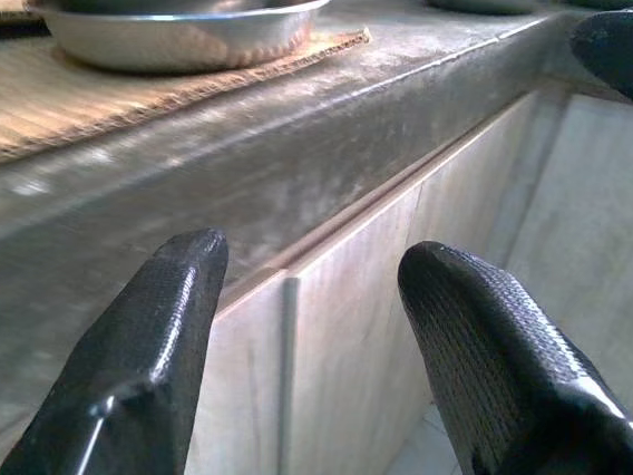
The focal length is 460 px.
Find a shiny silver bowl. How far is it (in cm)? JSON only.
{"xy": [188, 42], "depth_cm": 20.3}
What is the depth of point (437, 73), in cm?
30.3
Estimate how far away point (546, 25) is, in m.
0.463
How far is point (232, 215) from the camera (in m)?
0.195
